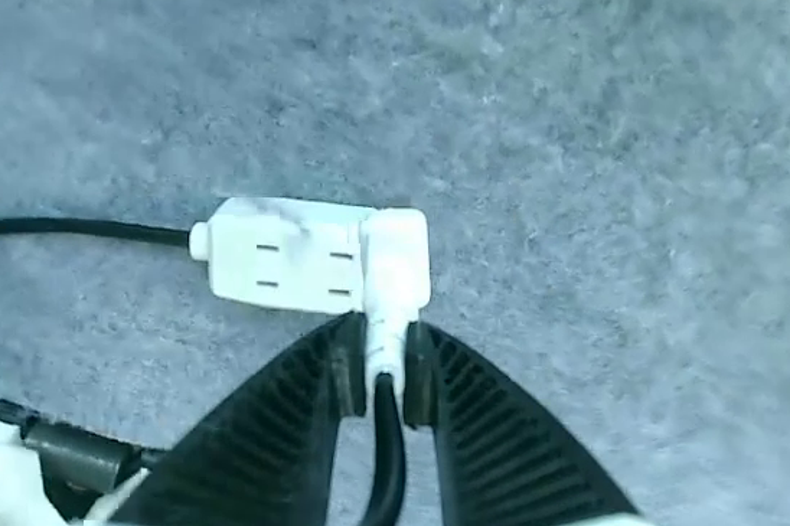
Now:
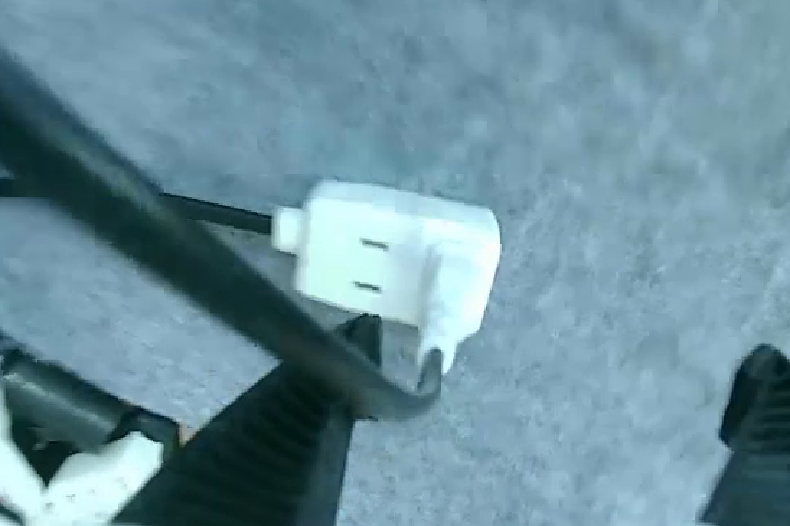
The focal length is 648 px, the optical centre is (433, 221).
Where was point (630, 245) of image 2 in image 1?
[503, 220]
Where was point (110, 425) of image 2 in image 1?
[116, 465]
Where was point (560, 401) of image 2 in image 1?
hidden
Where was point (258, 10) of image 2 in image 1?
[138, 99]
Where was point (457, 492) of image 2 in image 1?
[426, 466]
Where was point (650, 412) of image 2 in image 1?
[571, 361]
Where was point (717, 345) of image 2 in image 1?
[608, 289]
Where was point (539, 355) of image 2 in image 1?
[458, 331]
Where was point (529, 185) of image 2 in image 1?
[401, 188]
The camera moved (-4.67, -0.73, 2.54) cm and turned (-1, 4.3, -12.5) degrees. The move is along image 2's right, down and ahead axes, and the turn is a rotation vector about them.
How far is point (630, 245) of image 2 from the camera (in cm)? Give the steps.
Match in image 1: (503, 220)
Lens distortion: small
Without the rotation = (503, 220) rotated by (1, -4.3, 12.5) degrees = (454, 219)
Shift in x = 454 - 630 = -176 px
Pixels from centre = 454 - 433 = 21 px
Depth = (focal length * move right - pixels from centre * move ahead) / shift = (648 * (-4.67) - 21 * 2.54) / (-176) = (-3026.16 - 53.34) / (-176) = -3079.5 / (-176) = 17.5 cm
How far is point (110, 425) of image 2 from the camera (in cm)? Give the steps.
Match in image 1: (116, 465)
Lens distortion: small
Without the rotation = (116, 465) rotated by (1, -4.3, 12.5) degrees = (9, 380)
Shift in x = 9 - 110 = -101 px
Pixels from centre = 9 - 433 = -424 px
Depth = (focal length * move right - pixels from centre * move ahead) / shift = (648 * (-4.67) - (-424) * 2.54) / (-101) = (-3026.16 - (-1076.96)) / (-101) = -1949.2 / (-101) = 19.3 cm
